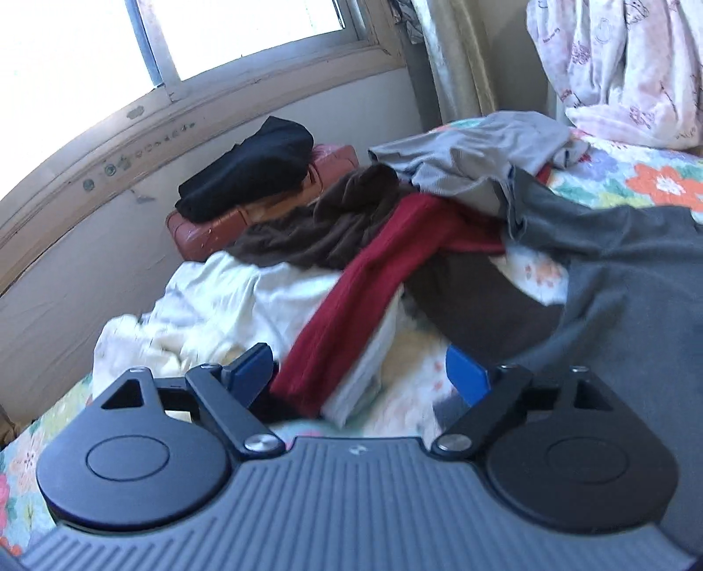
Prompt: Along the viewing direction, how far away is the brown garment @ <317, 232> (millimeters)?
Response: It's 413 millimeters away.

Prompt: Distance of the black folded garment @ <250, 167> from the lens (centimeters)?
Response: That's 56.4 centimeters.

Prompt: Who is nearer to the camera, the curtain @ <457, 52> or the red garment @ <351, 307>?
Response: Should be the red garment.

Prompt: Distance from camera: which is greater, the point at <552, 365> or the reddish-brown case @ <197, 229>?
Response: The reddish-brown case @ <197, 229>, I'd say.

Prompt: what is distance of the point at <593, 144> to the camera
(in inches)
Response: That's 20.3 inches.

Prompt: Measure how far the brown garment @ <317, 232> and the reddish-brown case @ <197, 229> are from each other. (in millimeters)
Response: They're about 283 millimeters apart.

